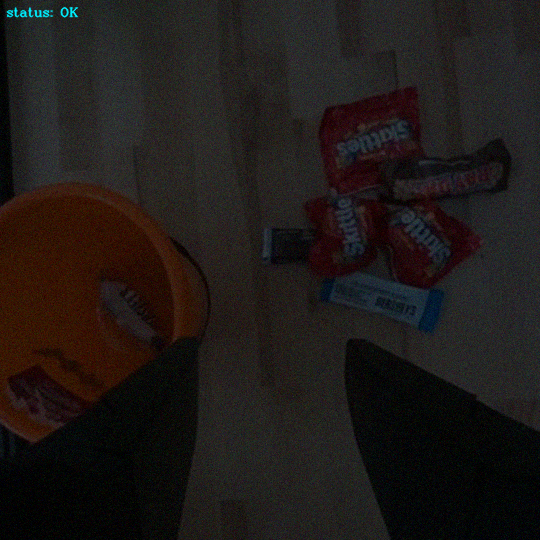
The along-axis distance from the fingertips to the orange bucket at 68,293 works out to 28 cm.
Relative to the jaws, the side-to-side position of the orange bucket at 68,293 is 15 cm to the left.
